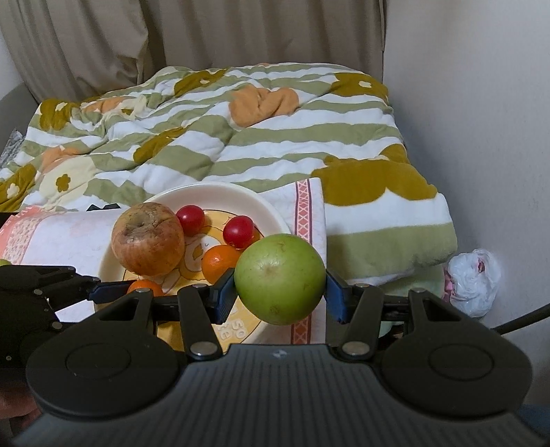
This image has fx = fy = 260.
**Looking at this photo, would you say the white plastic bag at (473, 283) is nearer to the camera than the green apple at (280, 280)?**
No

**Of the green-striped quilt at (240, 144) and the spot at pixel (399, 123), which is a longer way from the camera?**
spot at pixel (399, 123)

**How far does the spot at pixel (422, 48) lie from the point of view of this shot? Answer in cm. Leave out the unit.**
58.3

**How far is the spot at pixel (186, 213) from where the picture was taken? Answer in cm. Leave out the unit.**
25.4

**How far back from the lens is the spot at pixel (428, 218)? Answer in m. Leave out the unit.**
0.354

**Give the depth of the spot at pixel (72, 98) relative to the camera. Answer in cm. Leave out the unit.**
106.6

